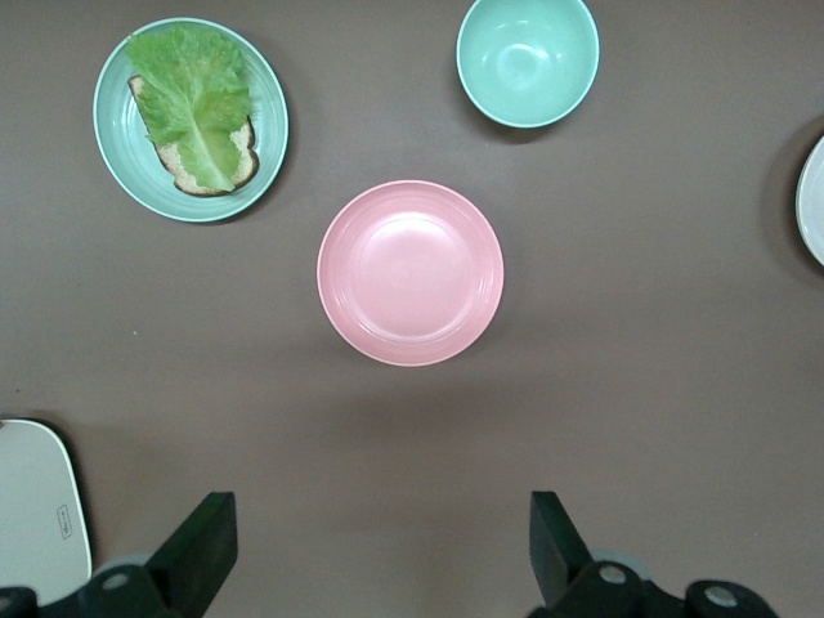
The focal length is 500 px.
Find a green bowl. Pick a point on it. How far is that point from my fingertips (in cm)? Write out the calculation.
Where the fingertips would meet: at (384, 503), depth ≈ 16.4 cm
Green bowl: at (528, 52), depth ≈ 50.8 cm
Forward = object depth - fingertip depth = 50.8 - 16.4 = 34.4 cm
Right of the fingertips ≈ 12.5 cm
Down from the fingertips ≈ -33.1 cm
Straight-line distance = √(forward² + right² + down²) = √(34.4² + 12.5² + (-33.1)²) = 49.3 cm
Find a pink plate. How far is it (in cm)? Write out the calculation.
Pixel: (410, 263)
Opposite edges: (344, 207), (475, 338)
Span in the image = √((475 - 344)² + (338 - 207)²) = 185 px
Actual span ≈ 19.7 cm
Distance = focal length · actual span / span in the image = 500 · 19.7 / 185 = 53.2 cm
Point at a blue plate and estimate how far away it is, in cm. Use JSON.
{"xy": [130, 155], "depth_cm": 52.8}
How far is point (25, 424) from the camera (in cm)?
56.9
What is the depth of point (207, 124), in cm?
50.1
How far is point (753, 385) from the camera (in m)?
0.570
